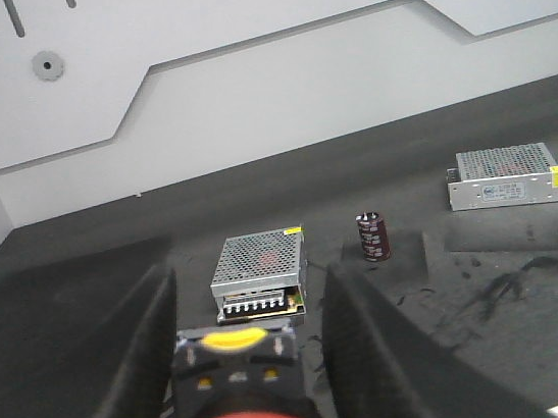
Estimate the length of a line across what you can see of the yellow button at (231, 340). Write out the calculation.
Real size ≈ 1.3 cm
Edges: (203, 344), (264, 336)
Apparent size = √((264 − 203)² + (344 − 336)²) = 62 px
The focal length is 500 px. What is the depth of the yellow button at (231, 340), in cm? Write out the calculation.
Distance from the camera = focal length × real size / apparent size = 500 × 1.3 / 62 = 10.5 cm
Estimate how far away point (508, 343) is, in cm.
41.9
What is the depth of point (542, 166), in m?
0.61
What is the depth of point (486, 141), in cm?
82.2
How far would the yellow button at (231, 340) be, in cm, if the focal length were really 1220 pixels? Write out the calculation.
Distance from the camera = focal length × real size / apparent size = 1220 × 1.3 / 62 = 25.6 cm
